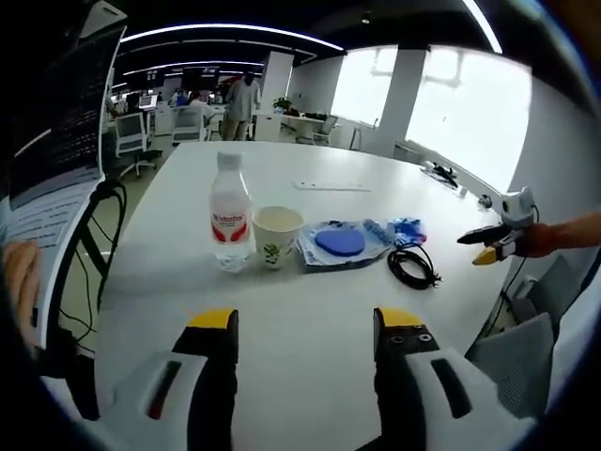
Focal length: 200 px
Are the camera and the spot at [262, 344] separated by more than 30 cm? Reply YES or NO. NO
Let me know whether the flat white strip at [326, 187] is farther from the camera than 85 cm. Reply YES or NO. NO
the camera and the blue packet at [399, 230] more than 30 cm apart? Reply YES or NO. YES
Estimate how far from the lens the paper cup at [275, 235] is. 26.3 cm
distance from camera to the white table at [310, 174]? 69.8 cm
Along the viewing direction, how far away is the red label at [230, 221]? 22.8 cm
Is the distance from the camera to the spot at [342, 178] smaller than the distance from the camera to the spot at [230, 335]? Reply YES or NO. NO
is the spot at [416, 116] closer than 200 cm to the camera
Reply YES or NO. NO
